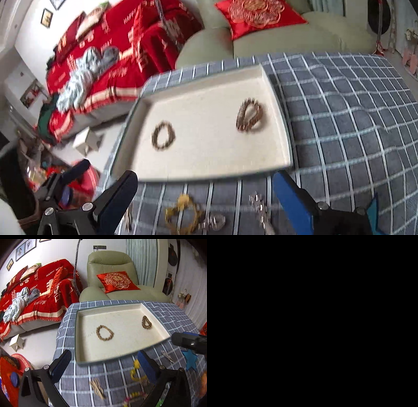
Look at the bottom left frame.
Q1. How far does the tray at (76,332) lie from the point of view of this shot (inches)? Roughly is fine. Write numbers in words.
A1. nine inches

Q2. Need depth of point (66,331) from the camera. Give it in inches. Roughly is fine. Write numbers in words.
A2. ten inches

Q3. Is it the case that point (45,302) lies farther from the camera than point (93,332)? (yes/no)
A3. yes

